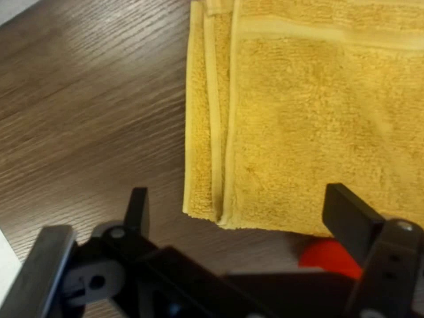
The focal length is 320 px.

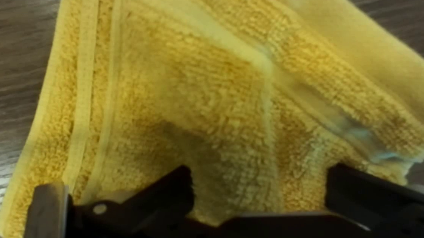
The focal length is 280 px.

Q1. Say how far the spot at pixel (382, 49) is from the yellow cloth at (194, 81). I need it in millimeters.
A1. 85 mm

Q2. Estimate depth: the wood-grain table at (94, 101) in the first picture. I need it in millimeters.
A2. 237 mm

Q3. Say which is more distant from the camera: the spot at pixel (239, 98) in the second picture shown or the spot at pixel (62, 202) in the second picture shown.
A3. The spot at pixel (239, 98) in the second picture shown

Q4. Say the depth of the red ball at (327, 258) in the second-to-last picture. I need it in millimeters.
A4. 238 mm

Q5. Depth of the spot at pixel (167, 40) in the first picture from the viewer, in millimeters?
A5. 220 mm

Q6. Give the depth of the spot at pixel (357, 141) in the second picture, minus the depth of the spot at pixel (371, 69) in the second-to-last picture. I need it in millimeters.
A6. -77 mm

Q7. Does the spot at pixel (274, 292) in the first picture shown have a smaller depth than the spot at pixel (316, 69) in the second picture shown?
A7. Yes

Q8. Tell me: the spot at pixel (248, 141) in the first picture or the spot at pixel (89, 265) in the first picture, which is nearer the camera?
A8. The spot at pixel (89, 265) in the first picture

